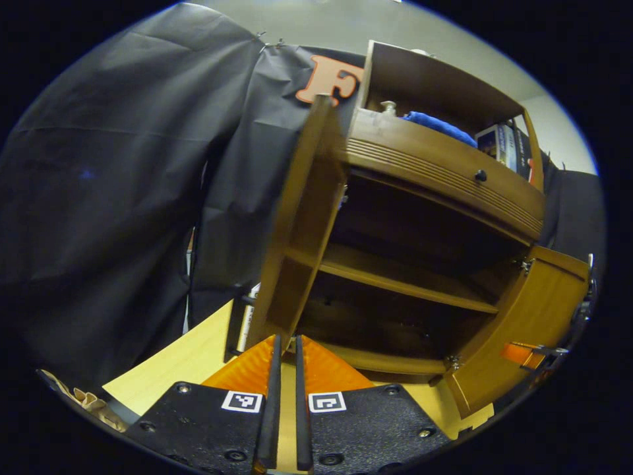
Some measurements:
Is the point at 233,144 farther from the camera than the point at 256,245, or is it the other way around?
point at 256,245

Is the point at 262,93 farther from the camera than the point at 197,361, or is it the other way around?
point at 262,93

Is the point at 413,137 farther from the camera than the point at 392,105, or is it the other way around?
point at 392,105

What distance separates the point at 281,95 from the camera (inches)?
25.9

